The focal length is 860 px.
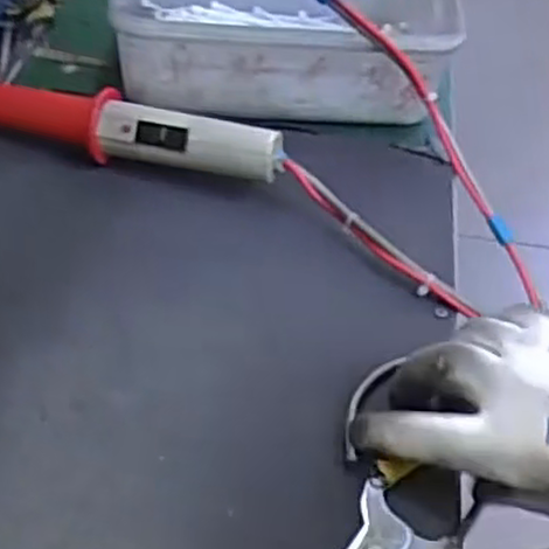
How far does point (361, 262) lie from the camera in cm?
49.0

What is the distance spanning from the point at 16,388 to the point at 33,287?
70 mm

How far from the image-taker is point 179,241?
1.592ft

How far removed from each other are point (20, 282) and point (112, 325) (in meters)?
0.060

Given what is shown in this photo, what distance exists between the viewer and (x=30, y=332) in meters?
0.430

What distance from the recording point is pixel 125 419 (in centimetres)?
39.4

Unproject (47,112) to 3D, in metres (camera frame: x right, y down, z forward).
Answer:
(-0.140, -0.099, 0.537)

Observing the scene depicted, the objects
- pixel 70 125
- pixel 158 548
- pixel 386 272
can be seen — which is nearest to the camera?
pixel 158 548

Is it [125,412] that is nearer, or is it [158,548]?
[158,548]

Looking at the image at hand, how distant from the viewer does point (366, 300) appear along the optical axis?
474 mm

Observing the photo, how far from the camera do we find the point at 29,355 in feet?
1.370

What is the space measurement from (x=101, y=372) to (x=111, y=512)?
0.254ft

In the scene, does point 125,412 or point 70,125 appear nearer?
point 125,412

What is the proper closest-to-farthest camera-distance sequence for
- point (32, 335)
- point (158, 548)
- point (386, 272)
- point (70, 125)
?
1. point (158, 548)
2. point (32, 335)
3. point (386, 272)
4. point (70, 125)

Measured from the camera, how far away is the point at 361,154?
572 mm

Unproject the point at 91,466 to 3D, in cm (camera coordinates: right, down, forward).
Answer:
(-8.1, 8.5, 37.5)

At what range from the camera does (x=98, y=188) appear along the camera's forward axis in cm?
51.6

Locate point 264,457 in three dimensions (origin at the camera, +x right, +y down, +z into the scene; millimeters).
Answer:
(-5, 84, 394)

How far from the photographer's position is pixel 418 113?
1.896ft

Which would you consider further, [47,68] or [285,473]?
[47,68]

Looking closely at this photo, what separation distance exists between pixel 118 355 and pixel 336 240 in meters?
0.148

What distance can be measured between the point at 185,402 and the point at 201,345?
0.127 feet

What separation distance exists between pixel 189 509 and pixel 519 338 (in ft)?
0.522
